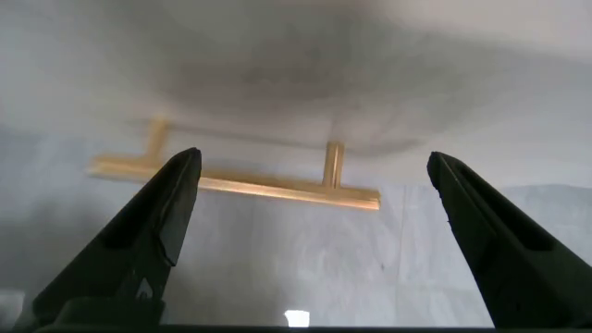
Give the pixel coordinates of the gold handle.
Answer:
[240,185]

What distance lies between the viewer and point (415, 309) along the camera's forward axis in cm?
58.2

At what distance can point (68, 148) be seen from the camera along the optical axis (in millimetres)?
532

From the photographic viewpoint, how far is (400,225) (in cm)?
59.7

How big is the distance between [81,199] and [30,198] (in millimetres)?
81

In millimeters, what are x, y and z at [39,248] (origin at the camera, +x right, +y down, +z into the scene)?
(-428, 140, 500)

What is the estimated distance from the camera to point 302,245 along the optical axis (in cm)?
56.5

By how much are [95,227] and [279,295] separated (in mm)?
344

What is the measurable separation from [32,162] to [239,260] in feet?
1.30

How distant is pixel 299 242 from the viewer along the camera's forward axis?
565 mm

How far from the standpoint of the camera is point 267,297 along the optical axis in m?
0.55

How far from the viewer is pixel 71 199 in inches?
20.46

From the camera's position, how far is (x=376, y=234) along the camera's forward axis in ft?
1.93

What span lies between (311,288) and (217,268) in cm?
17.5

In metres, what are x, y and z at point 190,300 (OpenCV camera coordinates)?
(-0.189, 0.243, 0.539)
